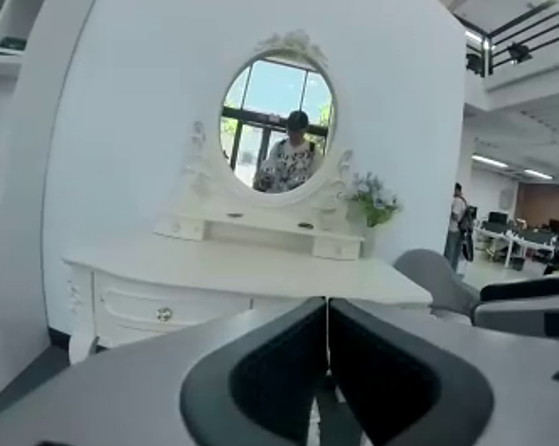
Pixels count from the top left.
| shallower of the table @ (x=218, y=285) and the spot at (x=472, y=41) | The table @ (x=218, y=285) |
| the spot at (x=499, y=180) depth value | 493.2 cm |
| lens-to-spot at (x=389, y=290) distance | 67.5 cm |
| range the table @ (x=218, y=285) to the spot at (x=450, y=182) | 113.8 cm |
| Euclidean distance the spot at (x=337, y=229) to the spot at (x=389, y=290) | 37.7 cm |
| distance from camera to the spot at (x=371, y=248) | 98.6 cm |
